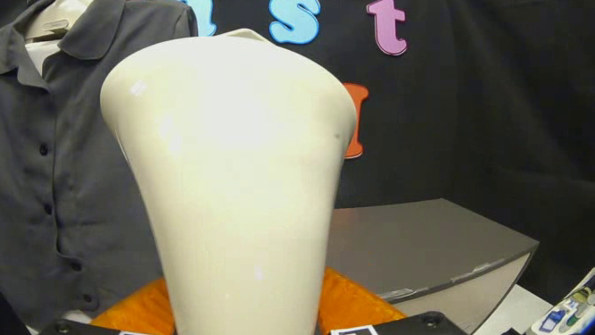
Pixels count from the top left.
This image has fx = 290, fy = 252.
### How far does the spot at (168, 236) lie from the point of view of this shot?
about 3.3 inches

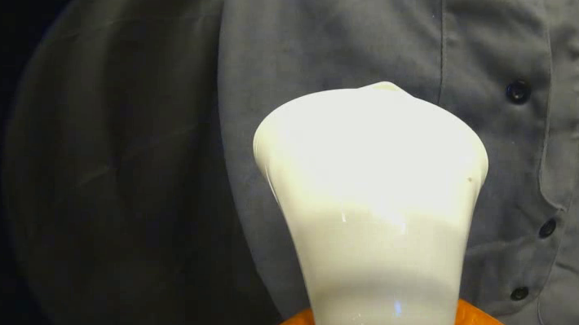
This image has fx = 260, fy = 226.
### How far does the spot at (325, 151) lie from the point of view of this shot?
about 3.5 inches

